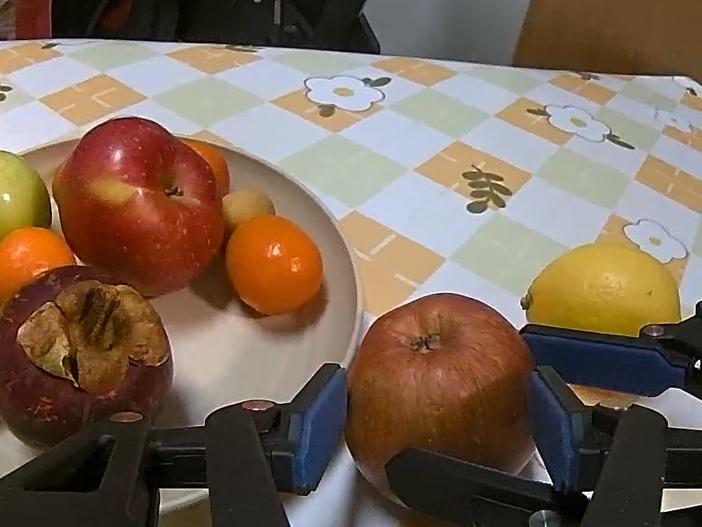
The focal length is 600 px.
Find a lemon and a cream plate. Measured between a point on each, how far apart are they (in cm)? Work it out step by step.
Lemon: pixel (616, 289), depth ≈ 22.0 cm
Cream plate: pixel (234, 354), depth ≈ 21.0 cm
Offset across the image ≈ 14.5 cm
Depth offset = 22.0 - 21.0 = 1.0 cm
Straight-line distance = √(offset across the image² + depth offset²) = √(14.5² + 1.0²) = 14.5 cm
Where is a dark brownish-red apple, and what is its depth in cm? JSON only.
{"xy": [439, 372], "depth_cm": 14.8}
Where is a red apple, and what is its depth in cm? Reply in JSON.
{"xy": [136, 199], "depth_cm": 18.2}
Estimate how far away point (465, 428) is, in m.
0.144
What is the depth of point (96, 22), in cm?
101.7
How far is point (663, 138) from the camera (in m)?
0.471
